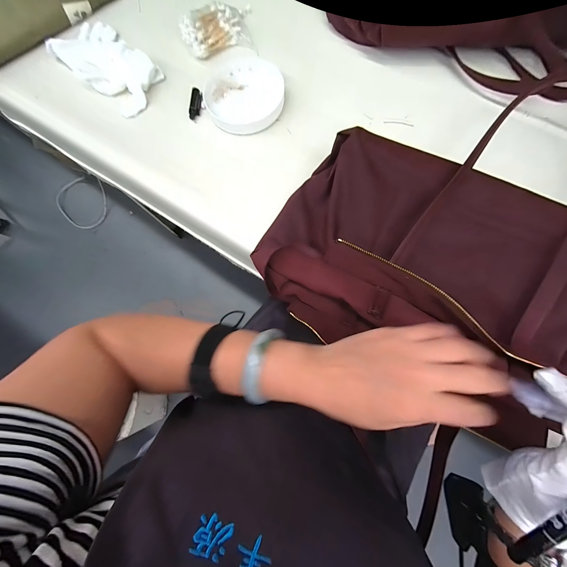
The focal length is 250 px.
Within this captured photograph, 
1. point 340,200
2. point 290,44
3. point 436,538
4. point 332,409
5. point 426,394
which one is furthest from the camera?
point 290,44

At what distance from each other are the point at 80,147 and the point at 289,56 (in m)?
0.349

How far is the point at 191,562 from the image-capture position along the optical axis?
0.106 metres

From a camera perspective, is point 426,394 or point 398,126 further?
point 398,126

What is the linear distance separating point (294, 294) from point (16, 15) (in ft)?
2.347

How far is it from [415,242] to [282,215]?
0.503 ft

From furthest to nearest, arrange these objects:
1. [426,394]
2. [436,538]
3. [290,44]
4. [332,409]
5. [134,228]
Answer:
[134,228]
[290,44]
[436,538]
[332,409]
[426,394]

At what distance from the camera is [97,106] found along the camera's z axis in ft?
1.225

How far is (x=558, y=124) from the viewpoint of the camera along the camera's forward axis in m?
0.325

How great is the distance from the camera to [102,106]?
1.225ft

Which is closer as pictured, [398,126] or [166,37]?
[398,126]

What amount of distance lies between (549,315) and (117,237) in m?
1.505

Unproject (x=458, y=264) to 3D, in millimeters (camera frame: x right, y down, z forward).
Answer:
(194, -21, 274)

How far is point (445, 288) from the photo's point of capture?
0.277 meters

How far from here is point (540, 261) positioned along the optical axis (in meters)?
0.253

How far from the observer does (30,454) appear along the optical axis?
4.88 inches

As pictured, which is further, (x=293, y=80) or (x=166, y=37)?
(x=166, y=37)

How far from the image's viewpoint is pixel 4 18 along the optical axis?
1.451 ft

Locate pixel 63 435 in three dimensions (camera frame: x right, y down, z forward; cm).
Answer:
(-12.5, 8.6, 14.0)

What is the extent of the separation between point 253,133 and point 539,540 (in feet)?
1.539

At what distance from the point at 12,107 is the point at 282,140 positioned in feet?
1.549

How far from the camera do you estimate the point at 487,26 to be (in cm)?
34.0

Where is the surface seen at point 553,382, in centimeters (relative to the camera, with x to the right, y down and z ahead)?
(17.8, 6.6, 16.3)
